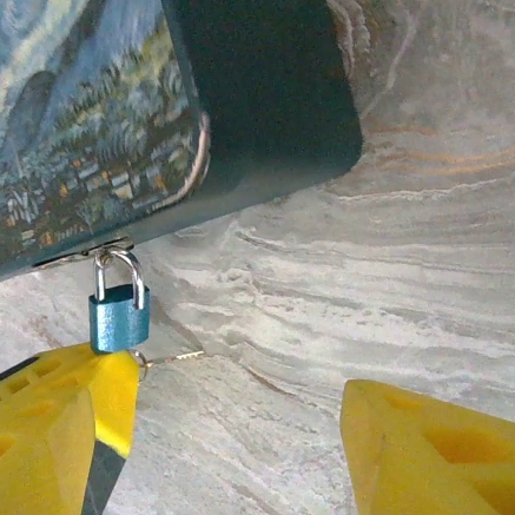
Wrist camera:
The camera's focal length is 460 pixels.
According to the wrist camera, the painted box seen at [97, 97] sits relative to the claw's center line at 5.5 centimeters up.
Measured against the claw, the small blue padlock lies left.
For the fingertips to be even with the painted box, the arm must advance 4.1 centimeters.
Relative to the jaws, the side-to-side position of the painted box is 2.8 centimeters left.
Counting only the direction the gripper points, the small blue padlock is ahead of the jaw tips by 8.1 centimeters.
